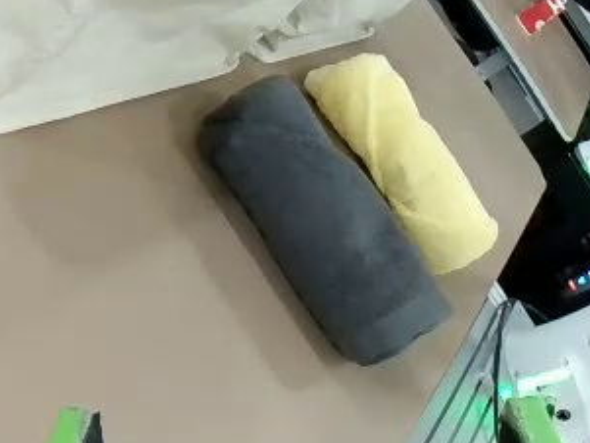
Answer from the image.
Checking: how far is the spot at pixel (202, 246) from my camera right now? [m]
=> 0.464
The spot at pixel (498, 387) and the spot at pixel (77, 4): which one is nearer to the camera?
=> spot at pixel (77, 4)
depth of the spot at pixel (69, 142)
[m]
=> 0.421
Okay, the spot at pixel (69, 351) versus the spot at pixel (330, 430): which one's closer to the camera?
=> spot at pixel (69, 351)
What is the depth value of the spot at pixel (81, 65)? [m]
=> 0.389
